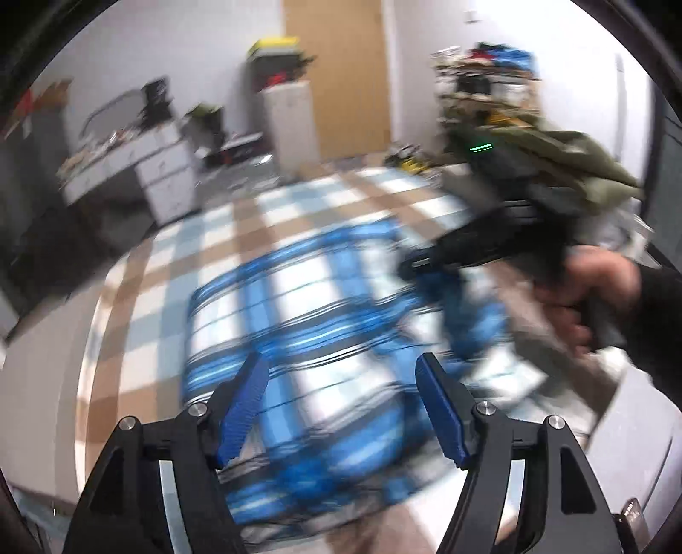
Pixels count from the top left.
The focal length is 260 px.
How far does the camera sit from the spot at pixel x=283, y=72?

around 123.8 centimetres

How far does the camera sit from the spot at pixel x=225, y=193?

around 134.2 centimetres

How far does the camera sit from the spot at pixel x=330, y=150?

around 210.1 centimetres

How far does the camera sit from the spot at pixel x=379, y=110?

around 199.9 centimetres

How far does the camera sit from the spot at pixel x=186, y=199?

around 143.2 centimetres

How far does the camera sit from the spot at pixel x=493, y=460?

around 5.1 centimetres

